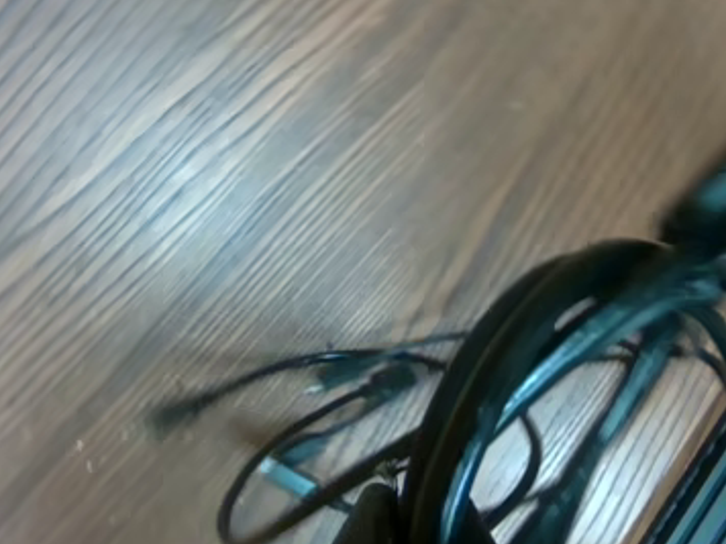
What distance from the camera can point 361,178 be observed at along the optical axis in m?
0.354

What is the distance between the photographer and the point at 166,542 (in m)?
0.326

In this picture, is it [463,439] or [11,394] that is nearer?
[463,439]

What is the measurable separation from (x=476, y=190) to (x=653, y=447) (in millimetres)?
190

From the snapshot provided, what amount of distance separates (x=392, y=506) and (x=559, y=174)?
327 millimetres

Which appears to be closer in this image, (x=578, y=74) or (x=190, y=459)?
(x=190, y=459)

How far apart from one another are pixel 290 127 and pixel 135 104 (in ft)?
0.243

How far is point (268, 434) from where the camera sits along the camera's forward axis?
0.339 m

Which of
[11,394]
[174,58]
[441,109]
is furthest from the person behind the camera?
[441,109]

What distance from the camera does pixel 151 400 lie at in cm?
32.8

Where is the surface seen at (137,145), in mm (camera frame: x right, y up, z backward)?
(-107, 61, -331)

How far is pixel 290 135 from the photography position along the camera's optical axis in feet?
1.138

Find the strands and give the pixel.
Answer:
(490, 377)

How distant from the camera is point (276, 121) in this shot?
34.6cm

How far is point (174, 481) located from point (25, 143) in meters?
0.173

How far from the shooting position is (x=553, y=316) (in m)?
0.095

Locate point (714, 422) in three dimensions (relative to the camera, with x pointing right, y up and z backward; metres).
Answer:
(0.221, -0.095, -0.394)

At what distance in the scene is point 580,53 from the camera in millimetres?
384
